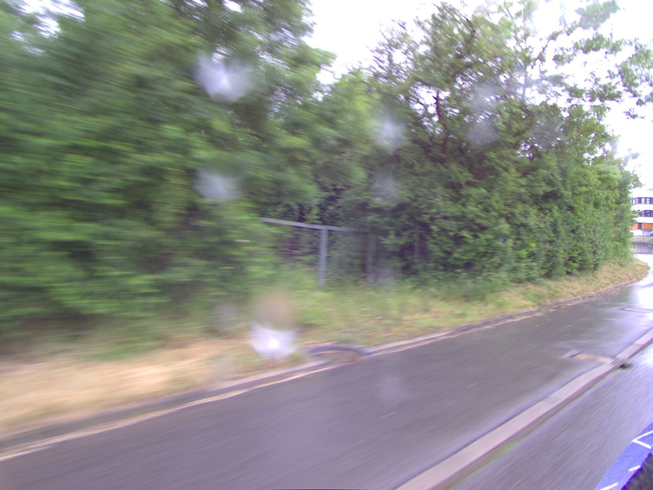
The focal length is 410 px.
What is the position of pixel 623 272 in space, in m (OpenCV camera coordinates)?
(12.62, 1.10, 17.45)

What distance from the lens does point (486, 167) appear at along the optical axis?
1092 cm

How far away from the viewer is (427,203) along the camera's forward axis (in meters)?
10.3

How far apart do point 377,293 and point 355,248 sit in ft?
8.95

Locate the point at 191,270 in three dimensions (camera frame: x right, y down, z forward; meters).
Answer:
(-1.74, 0.32, 5.21)

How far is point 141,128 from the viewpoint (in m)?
4.78

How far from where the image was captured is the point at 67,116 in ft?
13.6

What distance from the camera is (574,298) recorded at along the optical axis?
11.2 m

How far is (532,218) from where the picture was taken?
11.6 meters

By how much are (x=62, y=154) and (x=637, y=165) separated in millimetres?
26578

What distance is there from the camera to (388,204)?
35.3 feet

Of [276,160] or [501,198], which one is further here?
[501,198]

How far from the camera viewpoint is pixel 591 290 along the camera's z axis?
41.2 feet

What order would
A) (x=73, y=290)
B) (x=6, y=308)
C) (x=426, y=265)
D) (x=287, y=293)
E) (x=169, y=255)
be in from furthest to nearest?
(x=426, y=265) → (x=287, y=293) → (x=169, y=255) → (x=73, y=290) → (x=6, y=308)

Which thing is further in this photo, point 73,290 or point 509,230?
point 509,230

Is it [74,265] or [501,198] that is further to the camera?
[501,198]

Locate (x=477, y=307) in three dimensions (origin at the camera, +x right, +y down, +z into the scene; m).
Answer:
(3.37, 1.34, 9.10)

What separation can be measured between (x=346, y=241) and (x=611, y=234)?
1276 cm

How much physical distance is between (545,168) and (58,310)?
1162 centimetres

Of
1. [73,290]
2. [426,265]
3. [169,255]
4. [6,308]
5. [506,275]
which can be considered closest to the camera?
[6,308]

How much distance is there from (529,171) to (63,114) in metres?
12.9

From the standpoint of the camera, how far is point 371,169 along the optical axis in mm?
12830

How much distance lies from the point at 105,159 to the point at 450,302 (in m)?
7.72
